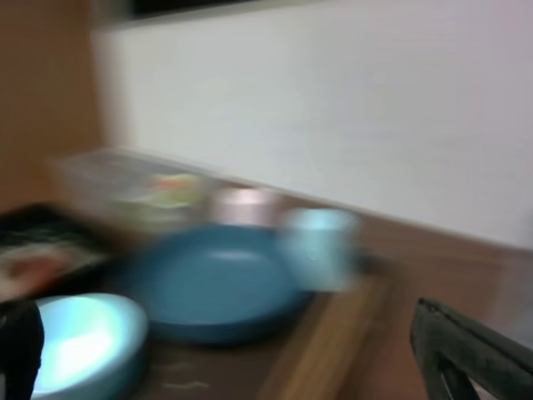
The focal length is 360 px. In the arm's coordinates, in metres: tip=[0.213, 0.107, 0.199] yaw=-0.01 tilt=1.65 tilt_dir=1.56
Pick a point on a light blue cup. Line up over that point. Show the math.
Light blue cup: pixel (94, 323)
Going straight down, the gripper lands: below the picture
Offset right in the picture ≈ -0.145 m
Offset up in the picture ≈ 0.217 m
Picture right, in the arm's axes = (cos(yaw), sin(yaw)) = (cos(-0.01), sin(-0.01)) = (1.000, -0.010)
Picture up, in the arm's axes = (-sin(yaw), cos(yaw)) = (0.010, 1.000)
Move = offset right * picture right + offset up * picture up = -0.145 * (1.000, -0.010) + 0.217 * (0.010, 1.000) = (-0.143, 0.218) m
New position = tip + move = (0.213, 0.107) + (-0.143, 0.218) = (0.070, 0.325) m
Distance to move = sqrt((-0.143)^2 + 0.218^2) = 0.261 m
Lined up before moving (within 0.02 m)? 0.261 >= 0.02, so no
